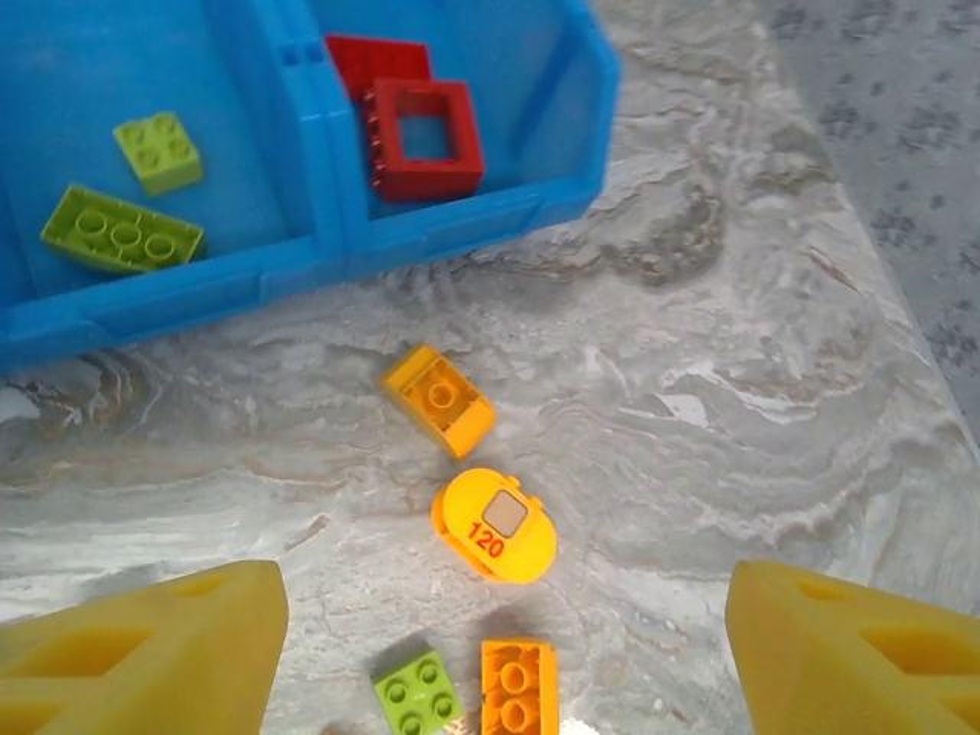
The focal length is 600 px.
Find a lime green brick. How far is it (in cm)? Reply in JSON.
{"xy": [161, 153], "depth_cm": 31.1}
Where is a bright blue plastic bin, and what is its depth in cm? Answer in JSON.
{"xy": [342, 230], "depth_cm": 28.1}
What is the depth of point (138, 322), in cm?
26.7
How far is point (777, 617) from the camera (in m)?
0.077
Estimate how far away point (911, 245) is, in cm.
52.9
